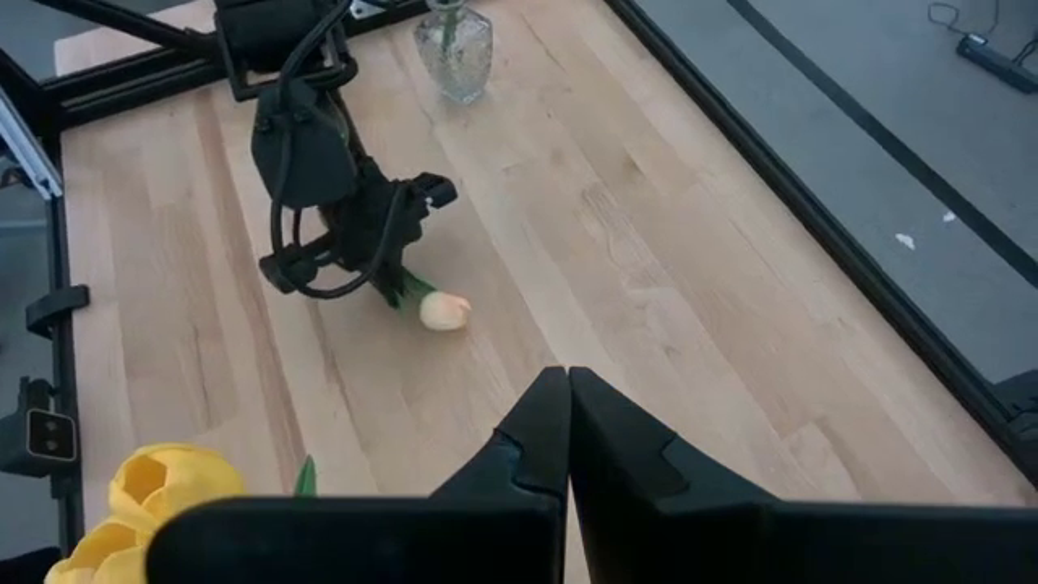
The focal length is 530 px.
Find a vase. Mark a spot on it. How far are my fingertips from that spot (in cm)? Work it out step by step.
Where the fingertips would meet: pixel (572, 384), depth ~ 10.9 cm
Vase: pixel (456, 30), depth ~ 57.0 cm
Ahead = object depth - fingertip depth = 57.0 - 10.9 = 46.1 cm
Right of the fingertips ~ -8.1 cm
Down from the fingertips ~ -30.9 cm
Distance = sqrt(ahead**2 + right**2 + down**2) = sqrt(46.1**2 + (-8.1)**2 + (-30.9)**2) = 56.1 cm
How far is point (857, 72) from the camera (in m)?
1.855
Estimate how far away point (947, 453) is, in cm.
43.4
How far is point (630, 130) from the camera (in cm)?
61.5
